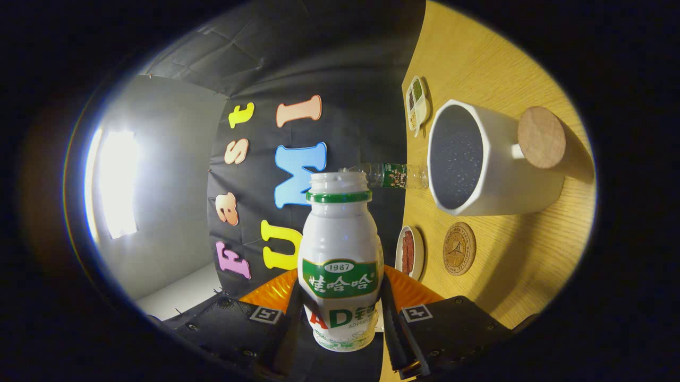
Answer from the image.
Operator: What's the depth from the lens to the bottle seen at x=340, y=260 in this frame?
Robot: 8.7 centimetres
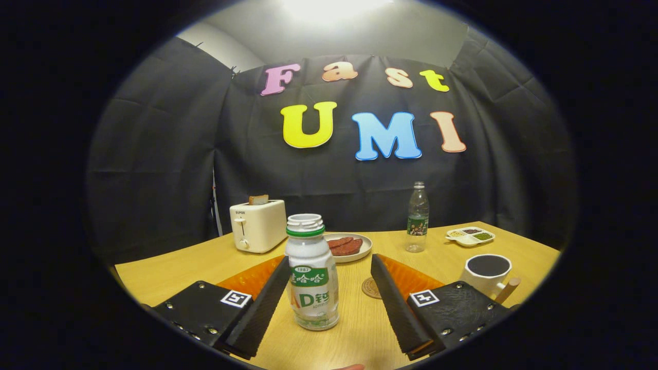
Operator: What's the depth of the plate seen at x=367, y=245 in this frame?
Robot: 41.6 centimetres
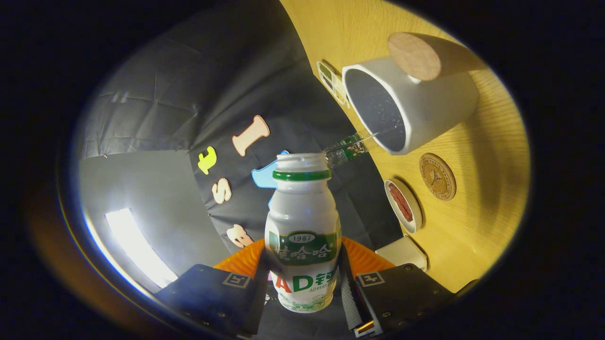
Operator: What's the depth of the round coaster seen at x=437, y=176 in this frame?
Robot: 15.9 centimetres
